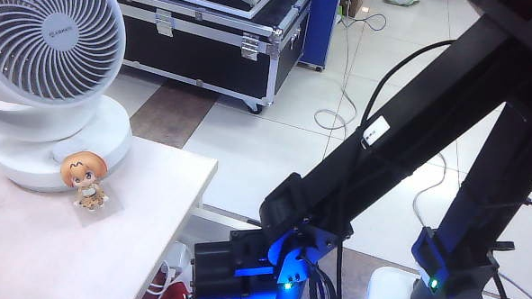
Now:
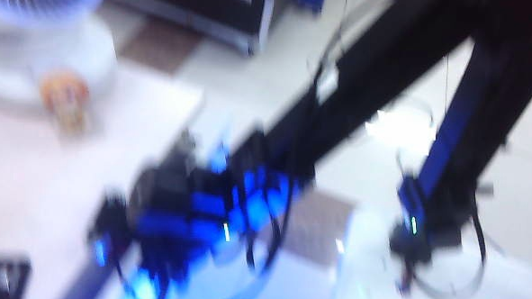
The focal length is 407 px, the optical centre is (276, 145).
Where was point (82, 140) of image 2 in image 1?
[101, 216]
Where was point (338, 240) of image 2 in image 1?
[361, 296]
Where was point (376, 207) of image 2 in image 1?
[398, 257]
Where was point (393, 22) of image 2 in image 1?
moved
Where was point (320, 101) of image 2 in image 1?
moved
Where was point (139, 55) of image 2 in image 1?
[153, 120]
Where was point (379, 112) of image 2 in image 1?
moved
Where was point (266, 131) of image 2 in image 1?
moved
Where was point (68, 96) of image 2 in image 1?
[88, 177]
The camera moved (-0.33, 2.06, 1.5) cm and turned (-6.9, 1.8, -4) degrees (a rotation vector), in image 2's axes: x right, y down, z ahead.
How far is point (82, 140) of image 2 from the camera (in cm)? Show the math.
Same point in image 1: (101, 216)
Lens distortion: small
Corrected for the turn = (101, 216) rotated by (6.9, -1.8, 4) degrees = (85, 154)
Parallax in y = 154 − 140 = 14 px
Pixels from centre = 154 − 145 = 9 px
Depth = (focal length × move down − pixels from centre × move ahead) ÷ parallax = (407 × 2.06 − 9 × 1.5) ÷ 14 = (838.42 − 13.5) ÷ 14 = 824.92 ÷ 14 = 58.9 cm
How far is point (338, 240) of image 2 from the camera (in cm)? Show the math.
Same point in image 1: (361, 296)
Lens distortion: small
Corrected for the turn = (361, 296) rotated by (6.9, -1.8, 4) degrees = (336, 247)
Parallax in y = 247 − 240 = 7 px, too small to triangulate
Depth ≈ 138.7 cm
